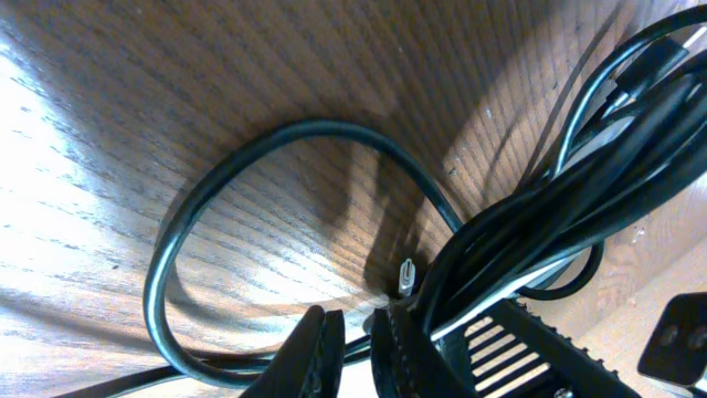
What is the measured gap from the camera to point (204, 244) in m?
0.091

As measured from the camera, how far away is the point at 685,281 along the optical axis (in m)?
0.683

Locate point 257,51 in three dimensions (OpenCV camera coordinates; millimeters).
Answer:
(-18, -28, 67)

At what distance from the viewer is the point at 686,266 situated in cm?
68.8

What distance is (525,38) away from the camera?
0.099 metres

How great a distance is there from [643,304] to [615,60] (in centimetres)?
79.1

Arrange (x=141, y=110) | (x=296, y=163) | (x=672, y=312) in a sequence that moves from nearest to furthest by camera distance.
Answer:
1. (x=141, y=110)
2. (x=296, y=163)
3. (x=672, y=312)

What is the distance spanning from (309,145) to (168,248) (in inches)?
1.60

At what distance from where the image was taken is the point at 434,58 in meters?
0.088

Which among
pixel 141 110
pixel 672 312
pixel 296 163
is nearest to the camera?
pixel 141 110

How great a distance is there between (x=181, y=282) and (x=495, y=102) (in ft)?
0.343

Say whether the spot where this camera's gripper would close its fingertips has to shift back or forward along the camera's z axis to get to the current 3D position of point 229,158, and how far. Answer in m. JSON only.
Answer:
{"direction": "back", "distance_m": 0.017}

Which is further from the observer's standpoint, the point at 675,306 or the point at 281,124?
the point at 675,306

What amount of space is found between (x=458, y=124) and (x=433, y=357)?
0.227 feet

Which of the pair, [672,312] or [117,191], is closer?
[117,191]

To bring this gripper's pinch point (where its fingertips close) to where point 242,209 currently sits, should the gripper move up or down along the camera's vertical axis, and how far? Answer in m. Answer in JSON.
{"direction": "up", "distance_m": 0.031}

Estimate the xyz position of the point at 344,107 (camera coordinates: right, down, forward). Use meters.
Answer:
(-0.003, -0.022, 0.085)

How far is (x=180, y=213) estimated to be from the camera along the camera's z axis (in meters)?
0.081

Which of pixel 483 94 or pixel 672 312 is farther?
pixel 672 312

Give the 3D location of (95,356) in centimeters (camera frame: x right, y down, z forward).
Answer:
(-7.2, 4.3, 9.8)

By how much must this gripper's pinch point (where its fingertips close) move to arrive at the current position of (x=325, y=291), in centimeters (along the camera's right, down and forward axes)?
(-1.1, 0.0, 3.8)

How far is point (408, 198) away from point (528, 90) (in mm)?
52

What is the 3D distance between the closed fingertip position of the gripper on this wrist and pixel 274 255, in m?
0.031

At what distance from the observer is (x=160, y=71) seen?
0.062 m

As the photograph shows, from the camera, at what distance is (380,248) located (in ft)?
0.434

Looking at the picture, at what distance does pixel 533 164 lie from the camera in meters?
0.148
